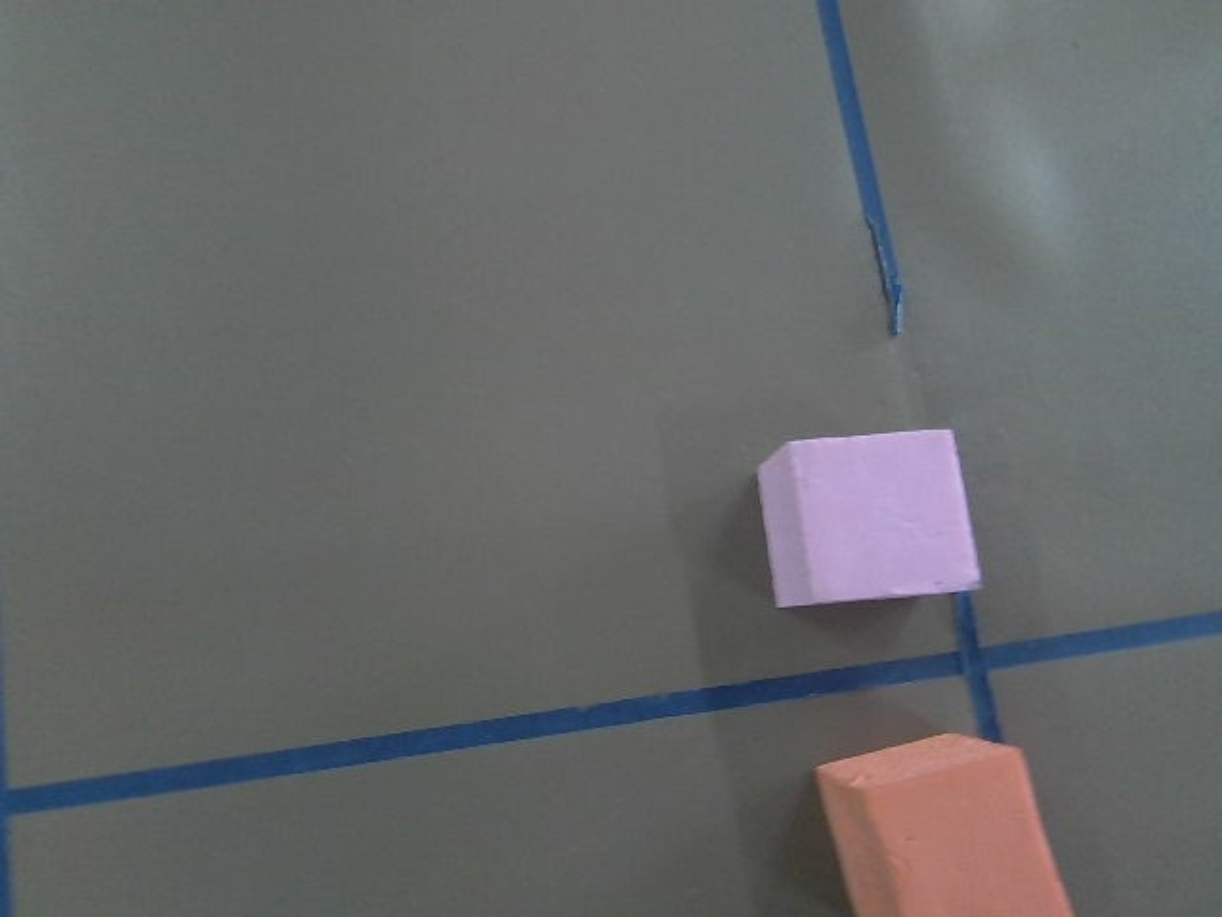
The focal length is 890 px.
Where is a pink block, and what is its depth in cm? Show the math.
Location: (871, 514)
Endpoints: (763, 526), (967, 509)
Size in the image = √((967 − 763)² + (526 − 509)²) = 205 px
Physical size ≈ 8.0 cm
Depth = focal length × physical size ÷ size in the image = 890 × 8.0 ÷ 205 = 34.7 cm
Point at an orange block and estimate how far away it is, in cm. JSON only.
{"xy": [936, 826], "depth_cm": 30.2}
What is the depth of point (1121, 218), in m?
0.418
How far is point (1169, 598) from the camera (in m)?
0.382
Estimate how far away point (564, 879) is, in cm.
34.9
